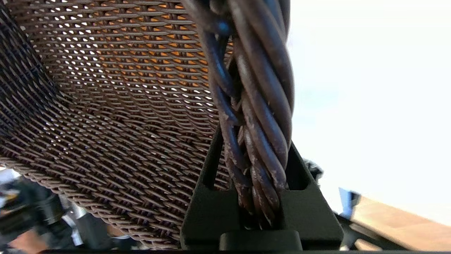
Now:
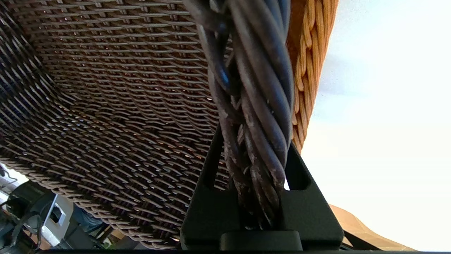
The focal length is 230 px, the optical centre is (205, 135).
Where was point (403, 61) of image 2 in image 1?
[341, 14]
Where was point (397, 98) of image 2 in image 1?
[351, 49]
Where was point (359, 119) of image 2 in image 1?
[325, 77]
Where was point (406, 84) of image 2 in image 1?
[353, 34]
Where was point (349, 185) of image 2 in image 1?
[337, 151]
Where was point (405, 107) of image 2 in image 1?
[362, 57]
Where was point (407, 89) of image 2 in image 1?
[355, 38]
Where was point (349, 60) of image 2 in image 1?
[296, 23]
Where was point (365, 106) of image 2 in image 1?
[325, 62]
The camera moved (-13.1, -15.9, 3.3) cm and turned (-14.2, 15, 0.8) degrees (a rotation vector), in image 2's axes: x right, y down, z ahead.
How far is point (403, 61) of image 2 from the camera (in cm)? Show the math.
Match in image 1: (341, 14)
Lens distortion: too large to triangulate
Estimated depth ≈ 26.0 cm
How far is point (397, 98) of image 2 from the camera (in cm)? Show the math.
Match in image 1: (351, 49)
Lens distortion: too large to triangulate
Estimated depth ≈ 28.8 cm
